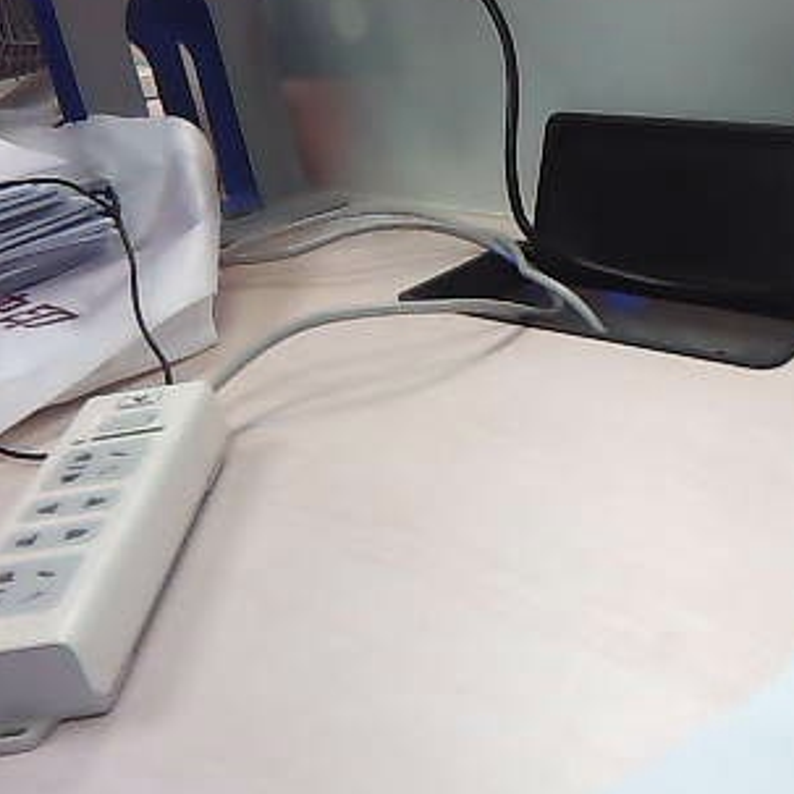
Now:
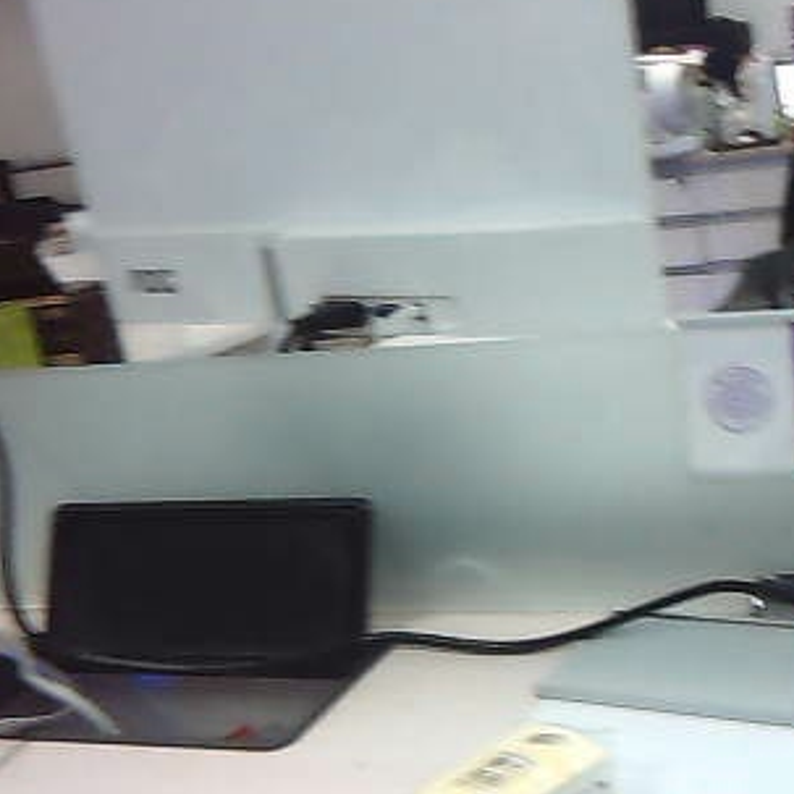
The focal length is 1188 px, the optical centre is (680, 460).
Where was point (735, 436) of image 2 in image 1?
out of view
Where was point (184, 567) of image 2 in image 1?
[671, 186]
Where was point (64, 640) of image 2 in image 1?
[555, 244]
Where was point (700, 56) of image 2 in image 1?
out of view
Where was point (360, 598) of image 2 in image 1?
out of view
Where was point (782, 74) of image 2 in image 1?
out of view
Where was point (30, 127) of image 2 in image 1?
out of view
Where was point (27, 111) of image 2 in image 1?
out of view
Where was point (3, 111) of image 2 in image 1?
out of view
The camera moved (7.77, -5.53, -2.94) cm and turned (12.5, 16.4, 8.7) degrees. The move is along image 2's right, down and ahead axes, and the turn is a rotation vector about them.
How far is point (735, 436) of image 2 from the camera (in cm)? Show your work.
Match in image 1: out of view, so can't triangulate
Depth ≈ 62.4 cm
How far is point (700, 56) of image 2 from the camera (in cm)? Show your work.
Match in image 1: out of view, so can't triangulate
Depth ≈ 385.1 cm
